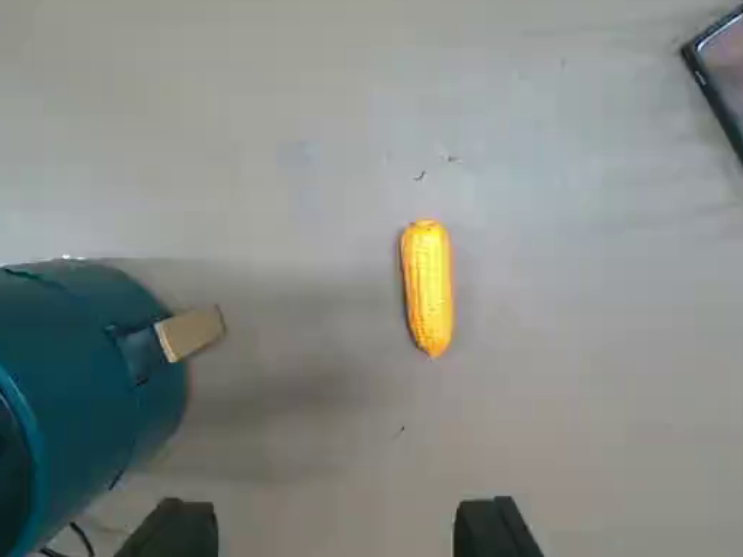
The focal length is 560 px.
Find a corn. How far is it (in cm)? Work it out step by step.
Pixel: (426, 285)
Endpoints: (422, 220), (429, 355)
Size in pixels = √((429 − 422)² + (355 − 220)²) = 135 px
True size ≈ 13.3 cm
Distance = focal length × true size / size in pixels = 560 × 13.3 / 135 = 55.2 cm
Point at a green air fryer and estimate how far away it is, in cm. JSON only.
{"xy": [7, 415], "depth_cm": 35.5}
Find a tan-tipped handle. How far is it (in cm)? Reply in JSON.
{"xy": [186, 330], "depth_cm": 50.4}
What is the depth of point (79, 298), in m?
0.455
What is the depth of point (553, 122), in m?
0.554
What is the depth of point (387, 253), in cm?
57.8
